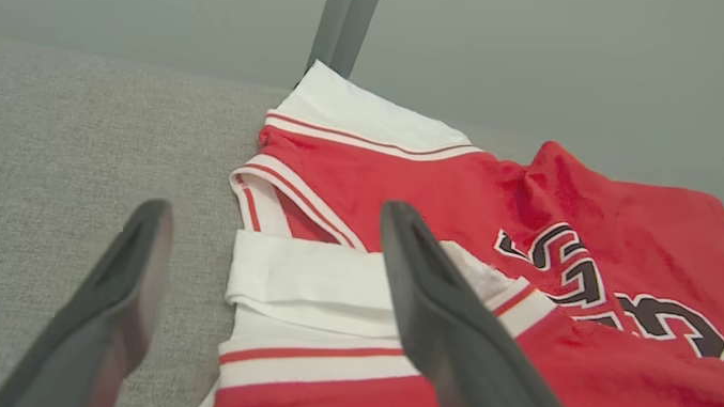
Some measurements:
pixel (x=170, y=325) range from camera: 0.205 m.
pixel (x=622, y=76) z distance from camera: 0.847 m.
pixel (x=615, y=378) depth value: 0.243 m.
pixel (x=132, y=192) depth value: 0.251 m.
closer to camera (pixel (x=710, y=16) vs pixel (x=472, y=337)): Pixel (x=472, y=337).
